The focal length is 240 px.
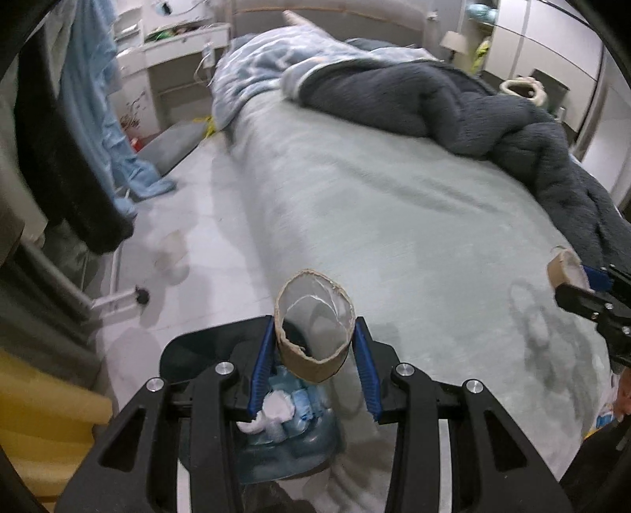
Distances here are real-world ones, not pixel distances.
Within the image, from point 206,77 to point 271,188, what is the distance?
1292 mm

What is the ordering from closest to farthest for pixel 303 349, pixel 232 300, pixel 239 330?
1. pixel 303 349
2. pixel 239 330
3. pixel 232 300

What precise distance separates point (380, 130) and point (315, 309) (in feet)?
1.15

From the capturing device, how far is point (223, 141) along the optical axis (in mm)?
1141

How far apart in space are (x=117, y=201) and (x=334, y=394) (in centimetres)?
100.7

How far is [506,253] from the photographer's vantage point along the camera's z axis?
0.21 m

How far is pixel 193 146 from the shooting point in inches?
42.57

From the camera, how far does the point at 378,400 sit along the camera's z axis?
0.215 ft

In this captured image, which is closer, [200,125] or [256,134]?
[256,134]

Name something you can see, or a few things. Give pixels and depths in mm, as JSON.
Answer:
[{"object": "bin", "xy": [290, 441], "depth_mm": 430}, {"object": "cardboard tube", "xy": [313, 327], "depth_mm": 110}, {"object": "pale green bed", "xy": [394, 220], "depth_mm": 230}, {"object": "dark grey blanket", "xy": [453, 106], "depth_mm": 293}]

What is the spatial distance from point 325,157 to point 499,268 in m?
0.25

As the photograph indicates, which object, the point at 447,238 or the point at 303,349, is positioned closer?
the point at 303,349

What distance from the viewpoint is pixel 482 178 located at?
0.986 feet

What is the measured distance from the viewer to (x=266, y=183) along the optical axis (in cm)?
35.8

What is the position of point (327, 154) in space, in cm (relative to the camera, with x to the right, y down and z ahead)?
(1.9, -13.9, 29.6)

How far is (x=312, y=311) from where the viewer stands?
11.8 cm

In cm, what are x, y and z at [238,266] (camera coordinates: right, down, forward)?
(-22.3, 1.4, 70.5)

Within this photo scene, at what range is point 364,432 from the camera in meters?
0.17
